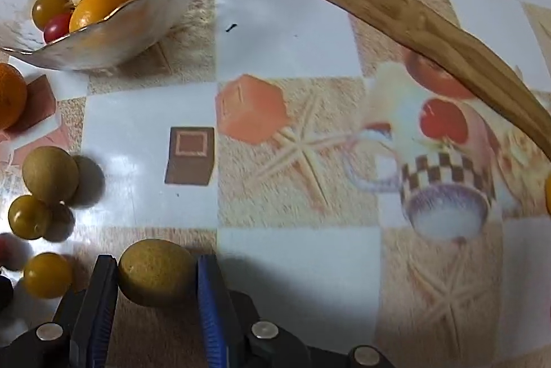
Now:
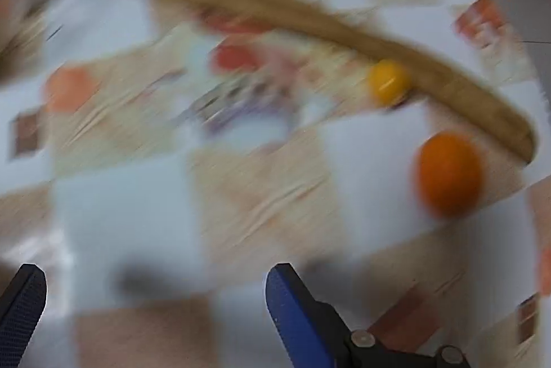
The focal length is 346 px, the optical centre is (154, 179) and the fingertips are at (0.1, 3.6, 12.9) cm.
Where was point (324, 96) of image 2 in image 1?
[509, 191]
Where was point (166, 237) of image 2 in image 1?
[345, 321]
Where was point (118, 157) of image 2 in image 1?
[308, 218]
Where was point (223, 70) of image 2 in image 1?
[430, 136]
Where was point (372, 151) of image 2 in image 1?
[533, 259]
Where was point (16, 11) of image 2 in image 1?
out of view
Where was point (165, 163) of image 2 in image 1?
[361, 237]
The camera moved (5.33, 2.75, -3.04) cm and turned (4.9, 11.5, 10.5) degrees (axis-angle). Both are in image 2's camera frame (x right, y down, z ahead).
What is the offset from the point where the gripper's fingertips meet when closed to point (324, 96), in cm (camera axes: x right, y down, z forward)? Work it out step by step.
In image 1: (509, 191)
Lens distortion: too large to triangulate
Estimated depth ~ 15.1 cm
Right of the camera ~ 8.3 cm
Down from the camera ~ -4.0 cm
From the fingertips = (right, down, depth) - fingertips = (8.3, -4.0, 15.1) - (0.1, 3.6, 12.9) = (8.2, -7.6, 2.2) cm
Between the fingers? no
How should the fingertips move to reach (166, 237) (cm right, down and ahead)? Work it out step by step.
In image 1: (345, 321)
Lens distortion: too large to triangulate
Estimated depth ~ 14.9 cm
Right of the camera = (x - centre x) * depth / focal length = (166 - 154) * 14.9 / 346 = 0.5 cm
Down from the camera = (y - centre y) * depth / focal length = (237 - 179) * 14.9 / 346 = 2.5 cm
From the fingertips = (right, down, depth) - fingertips = (0.5, 2.5, 14.9) - (0.1, 3.6, 12.9) = (0.4, -1.1, 2.0) cm
Between the fingers? no
